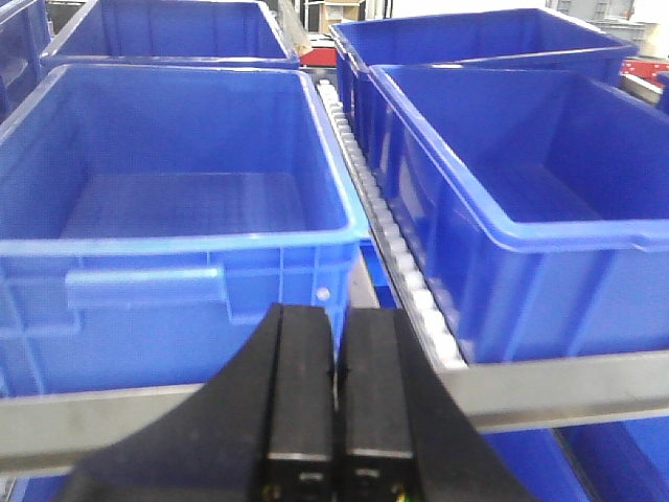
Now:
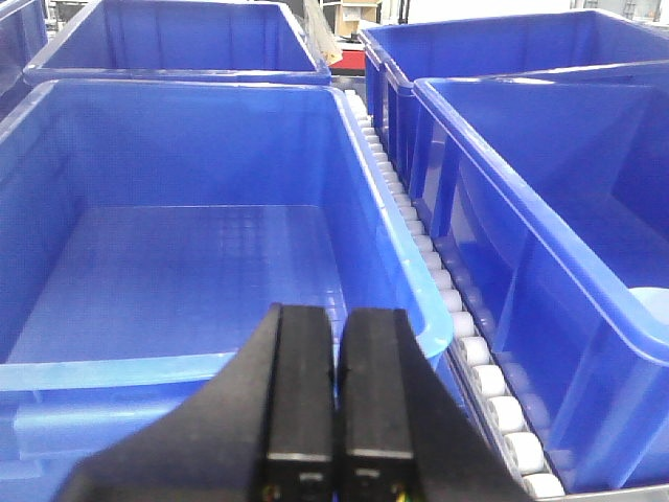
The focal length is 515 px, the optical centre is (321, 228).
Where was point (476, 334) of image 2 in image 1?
[415, 269]
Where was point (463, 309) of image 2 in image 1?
[407, 251]
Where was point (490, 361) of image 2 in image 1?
[424, 287]
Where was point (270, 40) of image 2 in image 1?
[251, 33]
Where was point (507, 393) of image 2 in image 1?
[434, 308]
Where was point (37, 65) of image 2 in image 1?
[50, 53]
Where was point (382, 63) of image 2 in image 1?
[346, 53]
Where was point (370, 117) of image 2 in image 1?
[341, 103]
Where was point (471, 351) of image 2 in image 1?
[410, 281]
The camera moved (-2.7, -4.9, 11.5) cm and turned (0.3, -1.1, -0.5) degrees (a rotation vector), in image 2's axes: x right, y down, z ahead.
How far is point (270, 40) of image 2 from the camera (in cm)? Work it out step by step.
In image 1: (251, 33)
Lens distortion: small
Corrected for the turn = (251, 33) rotated by (-0.3, 1.1, 0.5) degrees = (263, 36)
Disparity in x = 263 - 270 = -7 px, too small to triangulate
Depth ≈ 99.7 cm
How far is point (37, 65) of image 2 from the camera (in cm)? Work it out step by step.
In image 1: (50, 53)
Lens distortion: small
Corrected for the turn = (50, 53) rotated by (-0.3, 1.1, 0.5) degrees = (64, 55)
Disparity in x = 64 - 37 = 27 px
Pixels from centre = 64 - 321 = -257 px
Depth = (focal length * move right - pixels from centre * move ahead) / disparity = (515 * (-2.7) - (-257) * 11.5) / 27 = (-1390.5 - (-2955.5)) / 27 = 1565 / 27 = 58.0 cm
